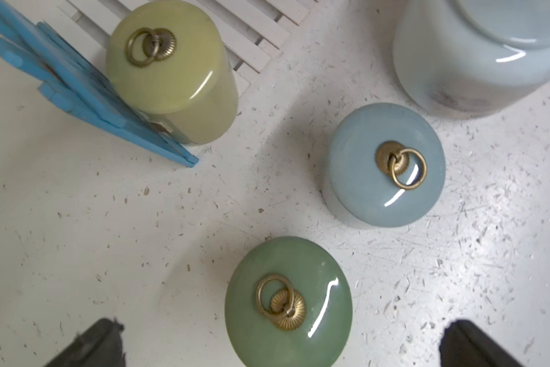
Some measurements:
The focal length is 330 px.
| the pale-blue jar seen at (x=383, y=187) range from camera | 21.2 centimetres. |
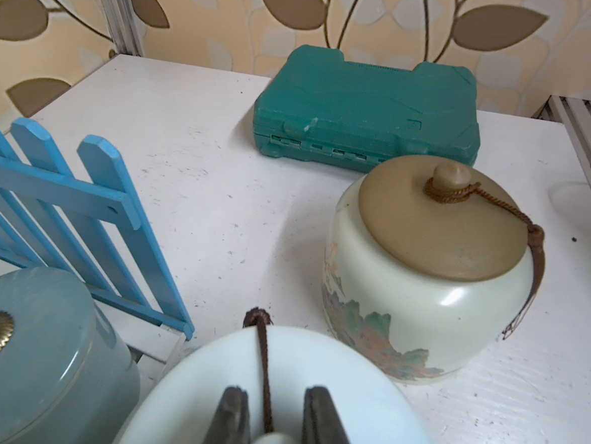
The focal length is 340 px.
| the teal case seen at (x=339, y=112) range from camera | 36.8 centimetres. |
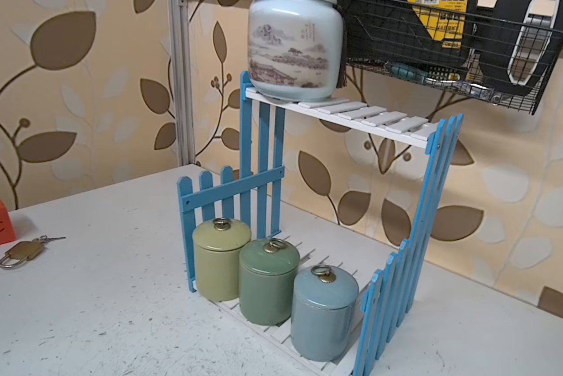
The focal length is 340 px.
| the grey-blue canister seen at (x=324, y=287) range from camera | 39.4 centimetres. |
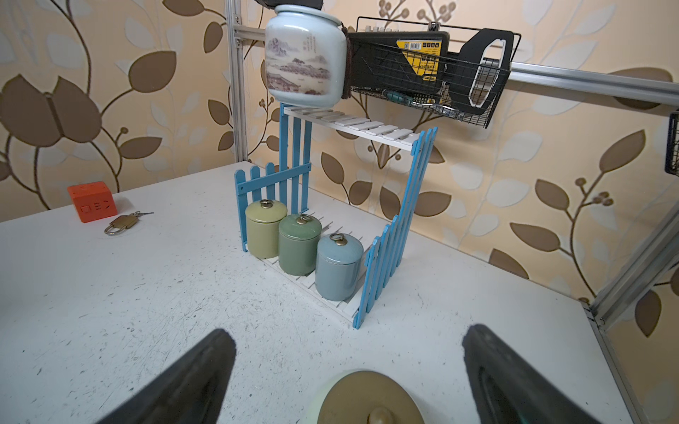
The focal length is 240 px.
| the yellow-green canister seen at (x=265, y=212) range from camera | 45.5 centimetres. |
